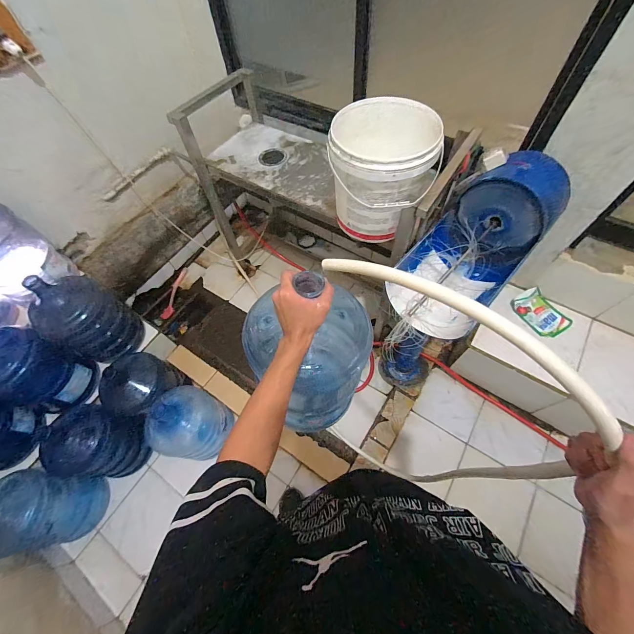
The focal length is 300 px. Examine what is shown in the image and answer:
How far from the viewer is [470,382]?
1.430 metres

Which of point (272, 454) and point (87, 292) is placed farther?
point (87, 292)

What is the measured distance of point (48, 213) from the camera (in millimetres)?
1223

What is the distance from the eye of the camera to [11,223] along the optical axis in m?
1.064

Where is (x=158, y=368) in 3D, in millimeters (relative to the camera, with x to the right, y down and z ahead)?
(-647, 208, 1200)

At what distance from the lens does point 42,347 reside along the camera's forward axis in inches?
42.97

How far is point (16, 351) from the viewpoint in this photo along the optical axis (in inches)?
40.89

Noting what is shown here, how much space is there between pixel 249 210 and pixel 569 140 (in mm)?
1716

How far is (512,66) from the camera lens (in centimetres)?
105.5

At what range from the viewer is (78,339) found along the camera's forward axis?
3.772 feet

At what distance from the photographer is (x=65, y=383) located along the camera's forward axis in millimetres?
1165

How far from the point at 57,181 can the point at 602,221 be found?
6.960 ft

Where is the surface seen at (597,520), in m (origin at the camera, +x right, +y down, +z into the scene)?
(0.291, 0.211, 0.306)

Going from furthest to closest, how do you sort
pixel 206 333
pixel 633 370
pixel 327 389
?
pixel 206 333 > pixel 633 370 > pixel 327 389

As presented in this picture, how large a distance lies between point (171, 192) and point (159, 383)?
1062mm

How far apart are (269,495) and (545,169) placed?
4.964 feet

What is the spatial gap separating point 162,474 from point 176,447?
1.263 feet

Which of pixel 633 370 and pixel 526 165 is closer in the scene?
pixel 526 165

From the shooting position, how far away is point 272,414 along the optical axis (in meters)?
0.432

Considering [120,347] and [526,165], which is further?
[120,347]

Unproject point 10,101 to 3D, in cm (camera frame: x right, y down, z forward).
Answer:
(-104.1, -73.2, 100.2)

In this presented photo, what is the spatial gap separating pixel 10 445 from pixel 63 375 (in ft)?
1.014

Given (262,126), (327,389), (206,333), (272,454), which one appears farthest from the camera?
(206,333)
